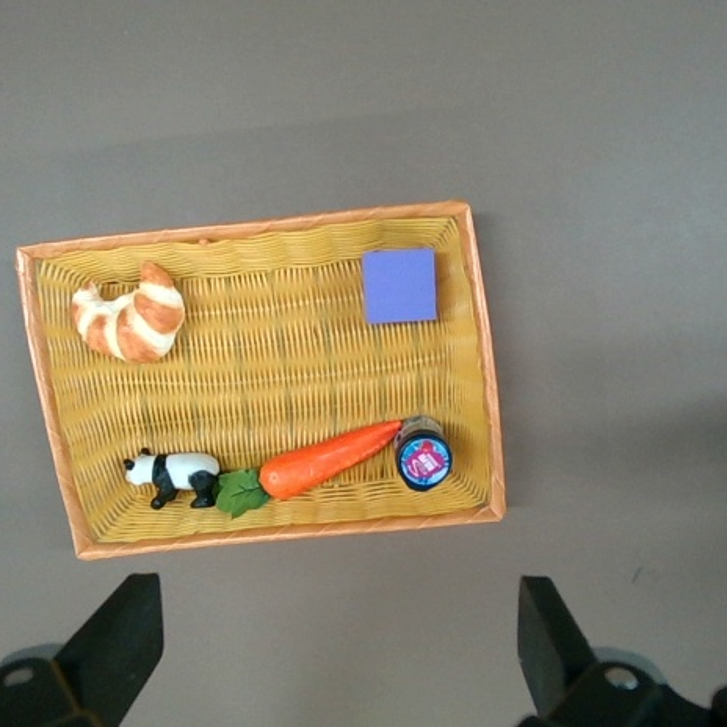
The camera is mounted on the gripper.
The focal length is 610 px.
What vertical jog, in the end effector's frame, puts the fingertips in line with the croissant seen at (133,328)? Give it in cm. 7.8 cm up.
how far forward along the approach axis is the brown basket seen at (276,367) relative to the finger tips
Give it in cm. 42.6 cm.
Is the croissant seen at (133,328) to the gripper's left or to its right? Left.
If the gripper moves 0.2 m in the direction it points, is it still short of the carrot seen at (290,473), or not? Yes.
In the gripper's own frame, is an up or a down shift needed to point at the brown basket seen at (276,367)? Up.
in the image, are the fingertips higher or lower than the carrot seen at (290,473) Lower.
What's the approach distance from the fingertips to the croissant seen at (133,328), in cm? 37.7 cm.
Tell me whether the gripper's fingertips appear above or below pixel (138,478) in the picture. Below.
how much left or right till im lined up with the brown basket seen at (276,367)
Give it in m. 0.088 m left.
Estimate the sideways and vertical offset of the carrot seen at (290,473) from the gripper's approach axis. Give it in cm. 7.1 cm left, then 5.6 cm down.
